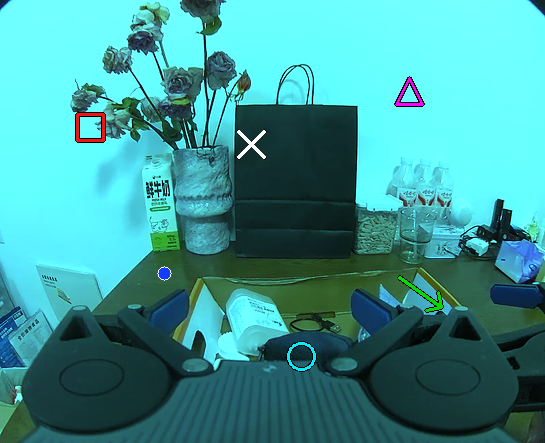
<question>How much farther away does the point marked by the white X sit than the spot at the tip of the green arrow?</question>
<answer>231 millimeters</answer>
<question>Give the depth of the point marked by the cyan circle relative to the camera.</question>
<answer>186 millimeters</answer>
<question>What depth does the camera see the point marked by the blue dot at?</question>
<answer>507 millimeters</answer>
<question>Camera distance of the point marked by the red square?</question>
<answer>611 millimeters</answer>
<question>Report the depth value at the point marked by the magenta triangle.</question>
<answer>535 millimeters</answer>
